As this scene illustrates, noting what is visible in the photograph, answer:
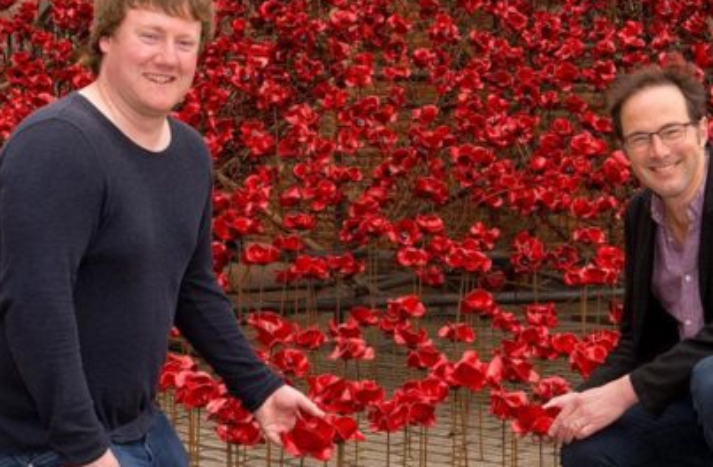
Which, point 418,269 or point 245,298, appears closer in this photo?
point 418,269

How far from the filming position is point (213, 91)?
8.17 metres

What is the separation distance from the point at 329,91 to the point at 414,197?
2.44 feet

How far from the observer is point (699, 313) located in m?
4.62

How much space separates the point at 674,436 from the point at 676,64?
1033 millimetres

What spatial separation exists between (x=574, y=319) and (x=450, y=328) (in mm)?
5535

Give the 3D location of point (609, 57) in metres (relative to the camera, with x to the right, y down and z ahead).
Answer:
(1.49, -1.04, 9.95)

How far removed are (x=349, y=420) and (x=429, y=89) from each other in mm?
7598

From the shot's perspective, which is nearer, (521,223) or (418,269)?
(418,269)

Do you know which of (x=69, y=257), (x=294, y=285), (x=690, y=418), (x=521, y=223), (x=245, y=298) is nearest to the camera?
(x=69, y=257)

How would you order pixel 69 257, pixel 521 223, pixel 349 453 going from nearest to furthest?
pixel 69 257, pixel 349 453, pixel 521 223

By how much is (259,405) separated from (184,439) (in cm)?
279

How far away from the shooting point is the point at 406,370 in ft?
29.4

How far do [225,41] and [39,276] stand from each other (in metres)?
5.31

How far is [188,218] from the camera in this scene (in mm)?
4219

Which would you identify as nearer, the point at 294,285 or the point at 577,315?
the point at 294,285

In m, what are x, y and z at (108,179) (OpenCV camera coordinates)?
(-0.57, -0.12, 3.94)

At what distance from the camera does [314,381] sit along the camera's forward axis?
4756 millimetres

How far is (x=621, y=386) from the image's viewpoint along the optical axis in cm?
450

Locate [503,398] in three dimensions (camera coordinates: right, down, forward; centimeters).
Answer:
(40, 45, 463)

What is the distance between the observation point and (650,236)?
470cm

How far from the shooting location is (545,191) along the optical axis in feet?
23.7

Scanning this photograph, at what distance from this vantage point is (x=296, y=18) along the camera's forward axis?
352 inches
